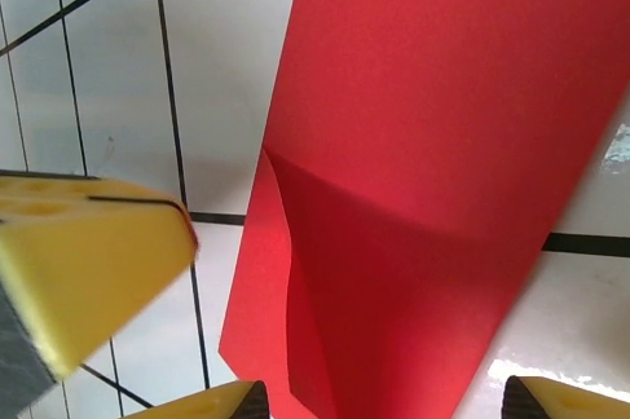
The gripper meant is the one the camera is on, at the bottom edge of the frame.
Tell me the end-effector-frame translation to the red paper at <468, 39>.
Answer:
1.8 cm right, 5.7 cm up, 4.9 cm forward
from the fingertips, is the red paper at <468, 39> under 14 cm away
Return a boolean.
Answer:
true
